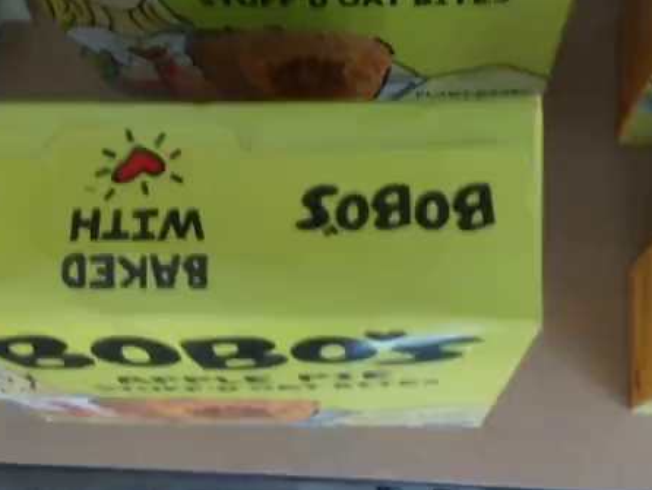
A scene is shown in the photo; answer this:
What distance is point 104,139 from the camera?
176 mm

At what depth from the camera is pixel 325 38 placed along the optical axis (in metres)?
0.263

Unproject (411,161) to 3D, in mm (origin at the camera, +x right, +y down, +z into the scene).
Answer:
(16, -16, 169)

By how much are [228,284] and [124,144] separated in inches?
1.41

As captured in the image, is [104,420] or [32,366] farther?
[104,420]

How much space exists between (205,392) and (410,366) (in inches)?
2.30

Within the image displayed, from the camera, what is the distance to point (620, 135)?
317 mm

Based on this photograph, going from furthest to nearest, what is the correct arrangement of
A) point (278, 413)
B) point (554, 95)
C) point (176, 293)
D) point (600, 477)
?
point (554, 95)
point (600, 477)
point (278, 413)
point (176, 293)

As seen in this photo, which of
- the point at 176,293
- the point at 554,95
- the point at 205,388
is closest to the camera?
the point at 176,293

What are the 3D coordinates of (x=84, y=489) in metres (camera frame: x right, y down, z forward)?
(-0.281, 0.283, 1.028)

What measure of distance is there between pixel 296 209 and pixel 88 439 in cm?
18.4

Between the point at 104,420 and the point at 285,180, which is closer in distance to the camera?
the point at 285,180

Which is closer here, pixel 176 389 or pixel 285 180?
pixel 285 180

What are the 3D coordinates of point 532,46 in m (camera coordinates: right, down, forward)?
(0.062, -0.059, 0.264)

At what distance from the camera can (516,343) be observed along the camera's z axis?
0.176 m

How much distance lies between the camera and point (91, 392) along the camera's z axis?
0.233 metres

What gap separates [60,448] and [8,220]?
0.166 metres

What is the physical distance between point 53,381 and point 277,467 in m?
0.113

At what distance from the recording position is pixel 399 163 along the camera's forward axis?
169 mm

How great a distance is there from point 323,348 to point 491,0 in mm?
116

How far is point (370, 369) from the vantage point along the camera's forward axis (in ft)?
0.651

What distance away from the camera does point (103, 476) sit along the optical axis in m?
1.030

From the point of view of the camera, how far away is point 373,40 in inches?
10.35
